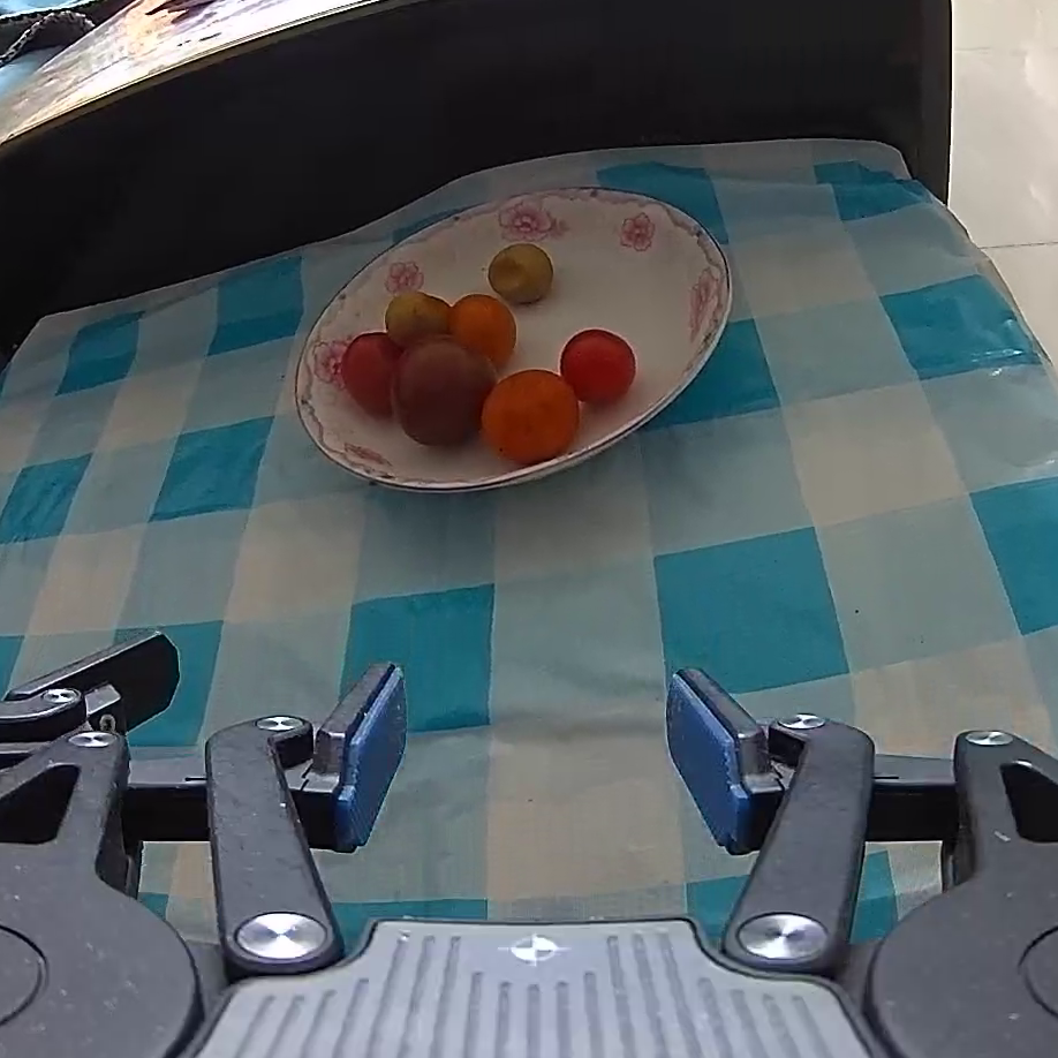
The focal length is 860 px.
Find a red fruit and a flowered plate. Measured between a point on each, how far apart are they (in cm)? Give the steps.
Red fruit: at (595, 360), depth ≈ 31.3 cm
Flowered plate: at (640, 271), depth ≈ 36.7 cm
Offset in the image plane ≈ 5.3 cm
Depth offset = 36.7 - 31.3 = 5.4 cm
Straight-line distance = sqrt(offset in the image plane^2 + depth offset^2) = sqrt(5.3^2 + 5.4^2) = 7.6 cm
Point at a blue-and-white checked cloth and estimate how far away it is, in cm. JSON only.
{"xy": [870, 521], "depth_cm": 27.1}
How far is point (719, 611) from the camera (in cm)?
26.6
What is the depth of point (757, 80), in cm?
38.4
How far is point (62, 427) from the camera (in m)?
0.433
